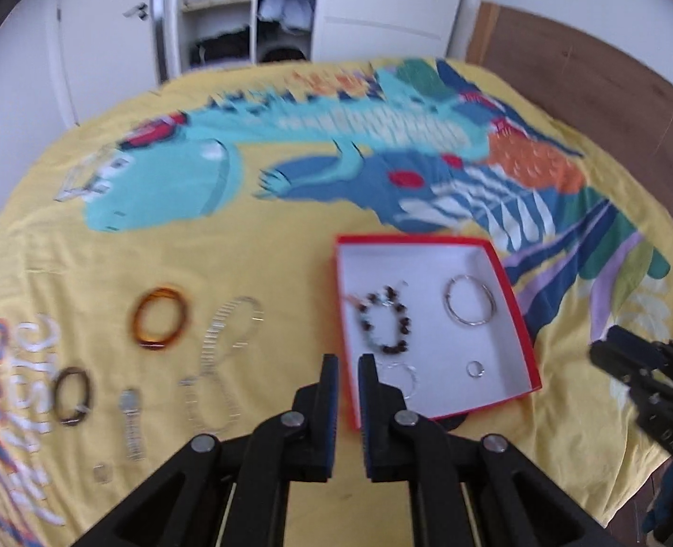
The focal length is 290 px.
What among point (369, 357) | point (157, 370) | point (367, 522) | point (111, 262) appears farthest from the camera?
point (111, 262)

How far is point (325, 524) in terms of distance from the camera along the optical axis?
180 millimetres

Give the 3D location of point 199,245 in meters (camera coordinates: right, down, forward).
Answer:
(-0.177, -0.038, 0.345)

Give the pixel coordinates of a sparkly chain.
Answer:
[220,351]

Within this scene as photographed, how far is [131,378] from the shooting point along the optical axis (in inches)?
9.45

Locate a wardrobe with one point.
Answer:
(257,10)

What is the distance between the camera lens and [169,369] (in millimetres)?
253

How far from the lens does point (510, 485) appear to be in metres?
0.045

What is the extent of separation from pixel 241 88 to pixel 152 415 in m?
0.843

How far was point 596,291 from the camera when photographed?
0.333m

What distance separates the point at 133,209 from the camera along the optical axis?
38.0cm

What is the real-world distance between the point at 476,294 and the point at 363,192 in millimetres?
221

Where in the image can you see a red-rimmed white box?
(530, 346)

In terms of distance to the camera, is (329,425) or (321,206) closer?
(329,425)

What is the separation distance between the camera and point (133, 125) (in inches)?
23.47

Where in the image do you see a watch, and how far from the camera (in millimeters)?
(130, 421), 212 millimeters

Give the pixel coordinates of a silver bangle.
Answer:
[470,299]

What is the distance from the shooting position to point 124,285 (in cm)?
29.9

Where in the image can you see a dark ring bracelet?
(73, 395)

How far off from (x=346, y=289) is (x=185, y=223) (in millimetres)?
245

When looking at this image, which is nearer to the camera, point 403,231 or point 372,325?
point 372,325

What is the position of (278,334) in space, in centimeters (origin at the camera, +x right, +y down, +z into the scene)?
(-5.9, 6.1, 28.7)

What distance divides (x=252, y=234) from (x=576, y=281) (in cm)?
50.8
